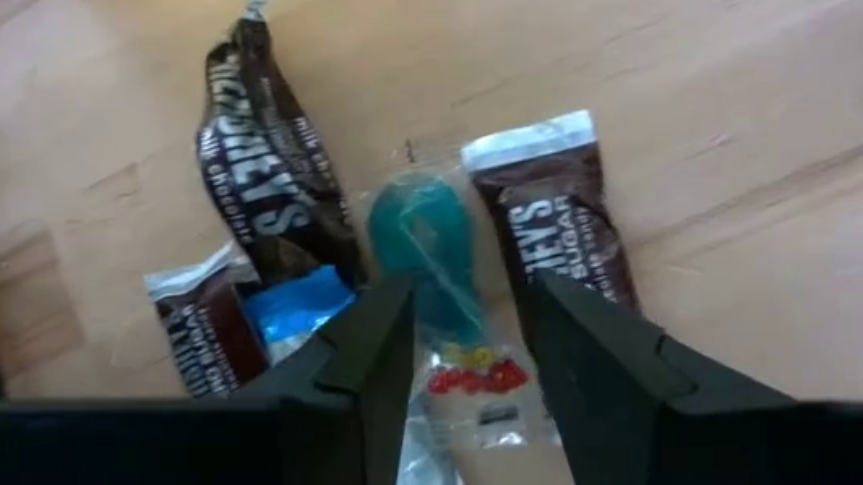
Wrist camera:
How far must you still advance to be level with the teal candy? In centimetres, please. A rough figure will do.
2 cm or so.
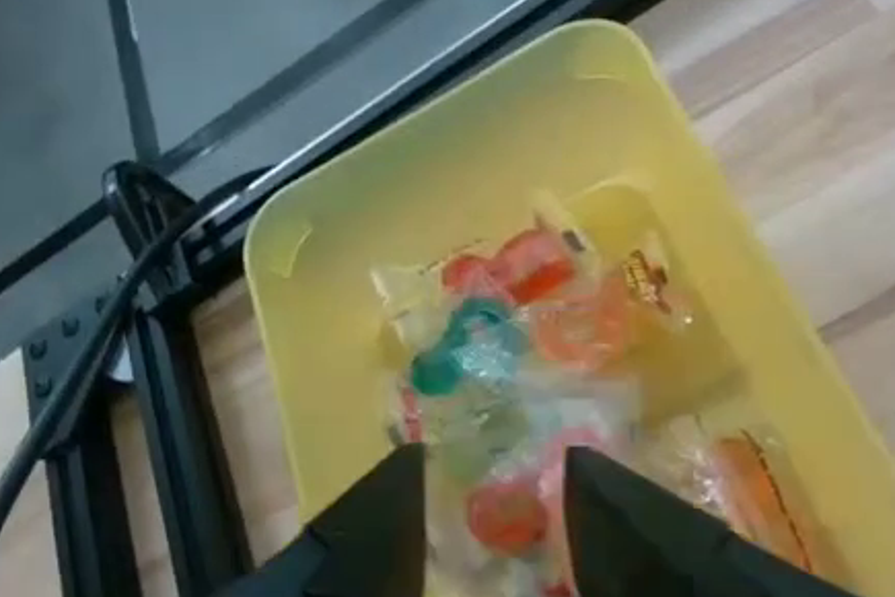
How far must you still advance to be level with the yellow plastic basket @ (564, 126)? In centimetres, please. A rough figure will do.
12 cm or so.
